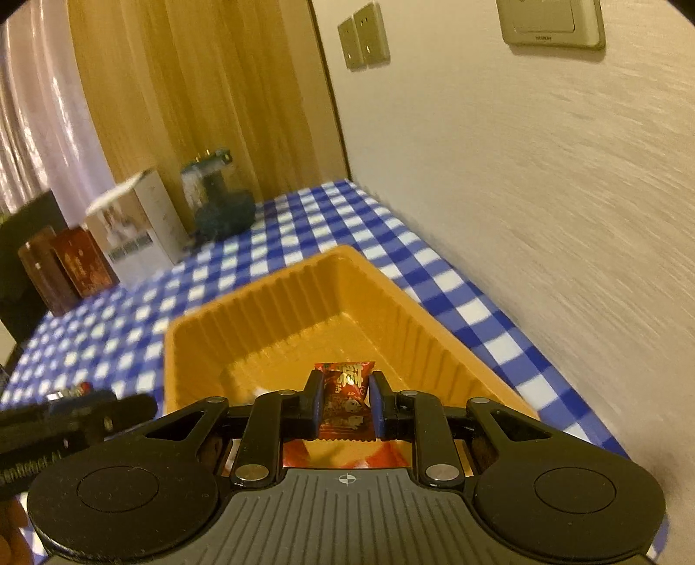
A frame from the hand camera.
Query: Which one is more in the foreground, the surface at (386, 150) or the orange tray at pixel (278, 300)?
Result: The orange tray at pixel (278, 300).
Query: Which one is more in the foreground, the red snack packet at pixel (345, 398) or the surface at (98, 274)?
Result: The red snack packet at pixel (345, 398).
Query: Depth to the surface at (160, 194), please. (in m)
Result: Around 0.55 meters.
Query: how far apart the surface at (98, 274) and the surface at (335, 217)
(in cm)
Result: Around 51 centimeters.
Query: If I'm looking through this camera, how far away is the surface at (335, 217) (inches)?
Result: Around 21 inches.
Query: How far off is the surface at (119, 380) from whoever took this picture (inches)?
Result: Around 13 inches.
